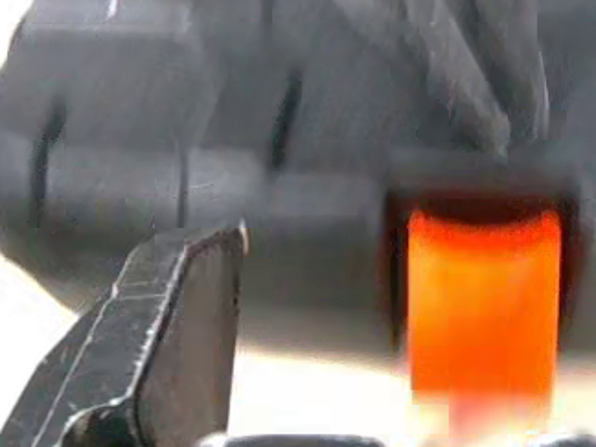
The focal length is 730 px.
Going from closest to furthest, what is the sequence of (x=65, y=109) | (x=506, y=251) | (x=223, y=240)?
(x=223, y=240) < (x=506, y=251) < (x=65, y=109)

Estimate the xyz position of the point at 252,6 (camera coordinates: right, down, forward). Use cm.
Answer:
(-1.0, -5.1, 17.1)

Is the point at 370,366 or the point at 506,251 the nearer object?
the point at 506,251

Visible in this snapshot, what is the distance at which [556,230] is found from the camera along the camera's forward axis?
0.13 m

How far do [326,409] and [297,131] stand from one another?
0.208ft

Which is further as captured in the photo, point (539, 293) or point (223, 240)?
point (539, 293)

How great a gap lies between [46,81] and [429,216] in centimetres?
9.1

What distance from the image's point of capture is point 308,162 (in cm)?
14.2

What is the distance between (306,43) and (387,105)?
27mm

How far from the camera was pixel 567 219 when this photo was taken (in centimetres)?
13.1

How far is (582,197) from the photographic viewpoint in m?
0.13

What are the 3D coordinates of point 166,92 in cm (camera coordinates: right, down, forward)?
(-2.7, -2.8, 15.9)

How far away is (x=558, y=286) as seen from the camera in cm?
13.6

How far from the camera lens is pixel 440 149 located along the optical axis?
13.8 centimetres

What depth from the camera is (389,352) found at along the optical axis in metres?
0.16

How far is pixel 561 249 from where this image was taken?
133 millimetres

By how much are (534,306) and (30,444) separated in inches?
3.87

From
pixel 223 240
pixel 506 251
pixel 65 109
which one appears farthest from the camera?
pixel 65 109

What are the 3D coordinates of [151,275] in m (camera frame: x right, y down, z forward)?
(-0.015, 0.005, 0.079)

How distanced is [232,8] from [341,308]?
74 mm

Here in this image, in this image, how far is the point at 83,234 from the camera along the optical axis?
0.511 feet

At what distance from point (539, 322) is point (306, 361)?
2.39 inches
